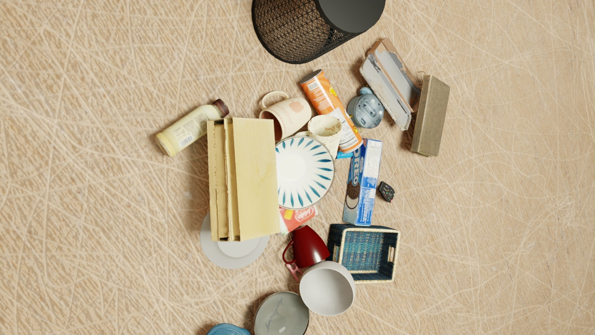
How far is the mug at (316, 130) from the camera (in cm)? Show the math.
Edge pixels: (295, 134), (335, 158)
Actual size across the view ≈ 11.3 cm
Apparent size = √((335 − 295)² + (158 − 134)²) = 47 px
Focal length ≈ 430 px
Distance from the camera = focal length × actual size / apparent size = 430 × 11.3 / 47 = 103.4 cm
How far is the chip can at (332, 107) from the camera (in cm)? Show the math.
Edge pixels: (309, 74), (354, 150)
Actual size across the view ≈ 22.0 cm
Apparent size = √((354 − 309)² + (150 − 74)²) = 88 px
Distance from the camera = focal length × actual size / apparent size = 430 × 22.0 / 88 = 107.5 cm
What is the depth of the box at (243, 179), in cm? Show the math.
Edge pixels: (238, 117), (244, 240)
Actual size across the view ≈ 25.9 cm
Apparent size = √((244 − 238)² + (240 − 117)²) = 123 px
Distance from the camera = focal length × actual size / apparent size = 430 × 25.9 / 123 = 90.5 cm
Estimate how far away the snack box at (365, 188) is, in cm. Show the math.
Edge pixels: (368, 139), (356, 225)
Actual size across the view ≈ 22.9 cm
Apparent size = √((368 − 356)² + (225 − 139)²) = 87 px
Distance from the camera = focal length × actual size / apparent size = 430 × 22.9 / 87 = 113.2 cm
